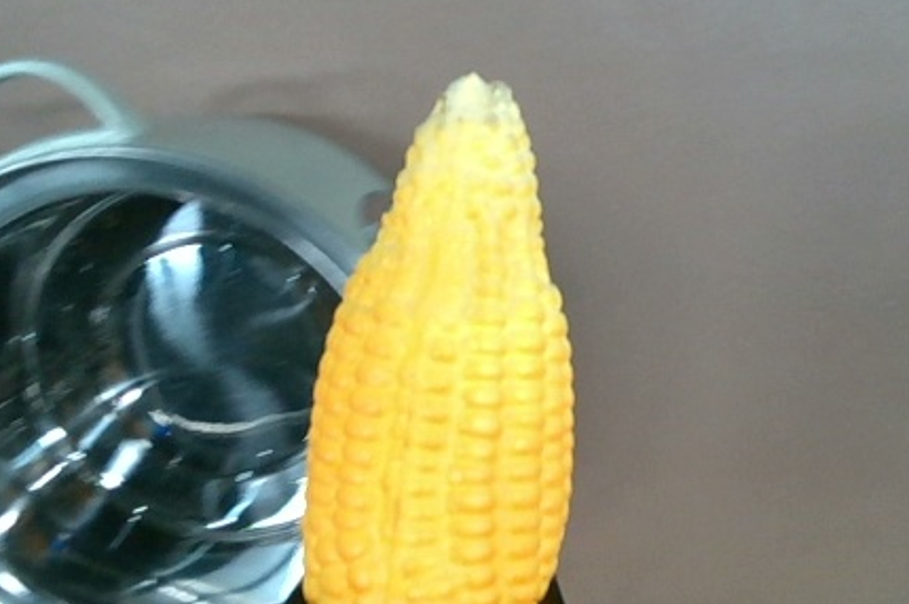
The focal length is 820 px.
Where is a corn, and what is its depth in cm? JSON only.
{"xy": [442, 400], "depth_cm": 11.8}
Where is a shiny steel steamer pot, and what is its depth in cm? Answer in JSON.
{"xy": [89, 341], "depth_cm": 41.8}
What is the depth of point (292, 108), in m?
0.422
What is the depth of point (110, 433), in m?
0.422
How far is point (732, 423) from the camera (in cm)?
46.2
